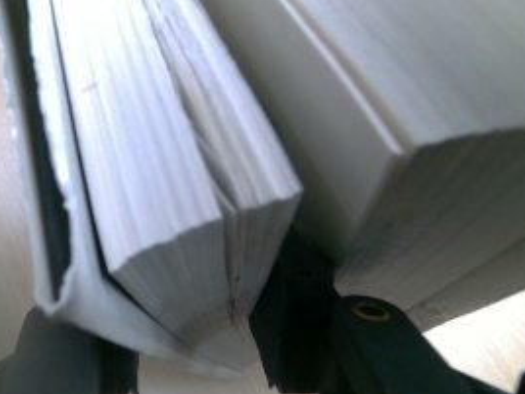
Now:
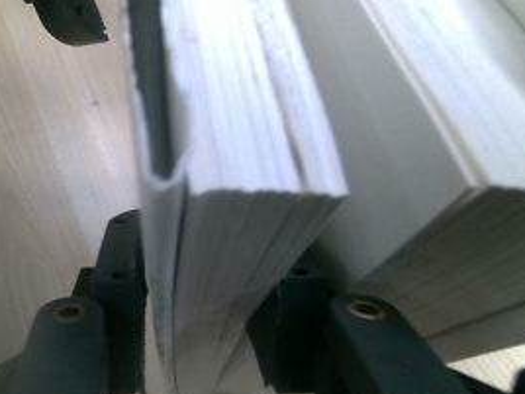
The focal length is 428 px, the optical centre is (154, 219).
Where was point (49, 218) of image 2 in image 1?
out of view
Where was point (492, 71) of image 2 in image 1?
out of view
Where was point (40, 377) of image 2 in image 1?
on the gripper
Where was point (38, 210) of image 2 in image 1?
out of view
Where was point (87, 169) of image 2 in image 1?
out of view
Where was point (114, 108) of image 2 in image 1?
out of view
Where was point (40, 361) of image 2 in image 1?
on the gripper
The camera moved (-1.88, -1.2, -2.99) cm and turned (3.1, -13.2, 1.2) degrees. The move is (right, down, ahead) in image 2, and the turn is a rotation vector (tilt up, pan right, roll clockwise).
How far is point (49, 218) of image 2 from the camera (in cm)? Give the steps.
In image 1: out of view, so can't triangulate
Depth: about 26.5 cm
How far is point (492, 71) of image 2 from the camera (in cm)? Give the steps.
In image 1: out of view, so can't triangulate
Depth: about 7.2 cm
